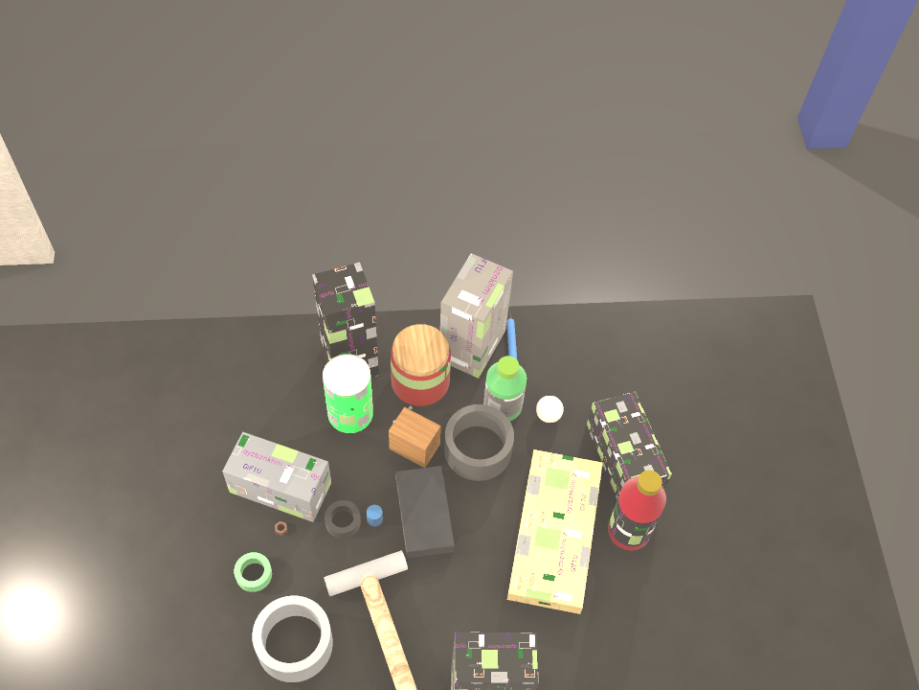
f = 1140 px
Given pixel <546, 60> and pixel <427, 396>, the farther one from the lens is pixel <546, 60>.
Given the box @ <424, 512> and pixel <416, 297>, the farther one from the lens is pixel <416, 297>.
The 3D distance between the box @ <424, 512> and pixel <360, 300> comes to 0.30 m.
Measured in 3D, the distance from pixel <546, 60> to the ball @ <549, 409> is 1.93 m.
The camera sees the ball @ <549, 409> at a depth of 1.64 m.
